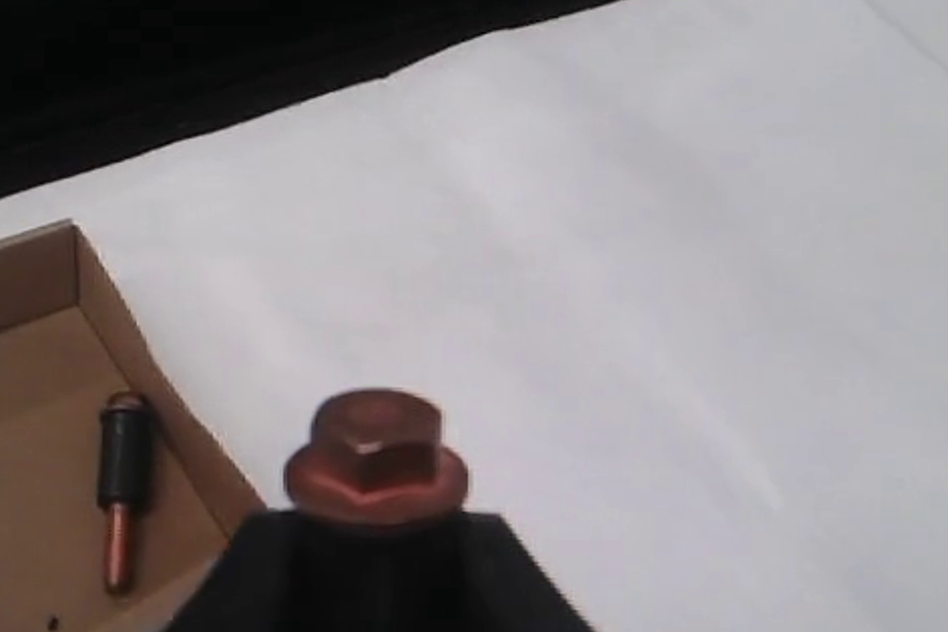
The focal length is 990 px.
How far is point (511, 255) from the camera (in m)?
0.504
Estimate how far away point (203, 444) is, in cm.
37.6
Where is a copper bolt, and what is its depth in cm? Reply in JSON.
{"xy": [376, 464], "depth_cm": 10.3}
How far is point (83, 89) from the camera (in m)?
0.530
